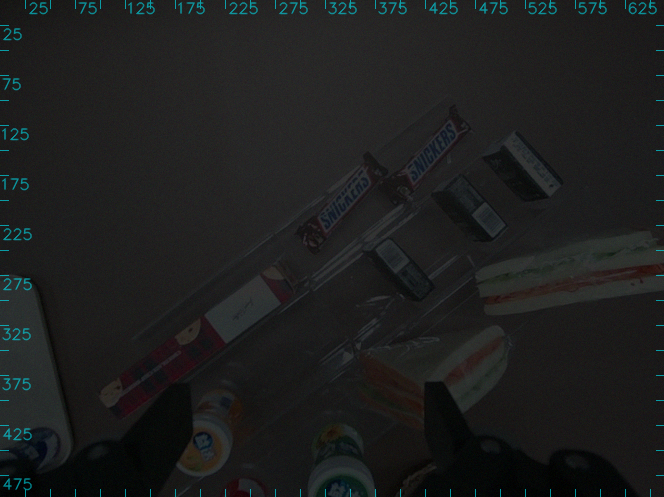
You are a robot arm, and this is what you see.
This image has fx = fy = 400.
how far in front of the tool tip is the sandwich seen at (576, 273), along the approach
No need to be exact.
18 cm
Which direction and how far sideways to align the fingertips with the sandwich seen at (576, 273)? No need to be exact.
Right 21 cm
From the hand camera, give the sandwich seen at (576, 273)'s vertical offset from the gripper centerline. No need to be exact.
Up 1 cm
